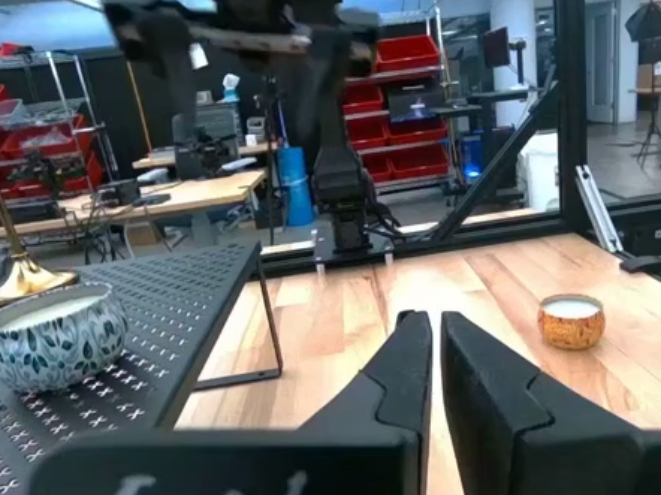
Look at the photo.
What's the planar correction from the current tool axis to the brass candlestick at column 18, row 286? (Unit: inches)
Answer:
Left by 11.8 inches and down by 3.8 inches.
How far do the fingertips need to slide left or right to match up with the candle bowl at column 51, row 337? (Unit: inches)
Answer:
Left by 6.6 inches.
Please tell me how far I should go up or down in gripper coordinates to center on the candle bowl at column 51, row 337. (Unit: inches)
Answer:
Down by 2.2 inches.
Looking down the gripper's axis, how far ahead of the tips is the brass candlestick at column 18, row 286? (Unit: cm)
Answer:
24.2 centimetres.
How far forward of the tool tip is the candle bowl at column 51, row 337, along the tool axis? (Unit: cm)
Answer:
9.6 centimetres.
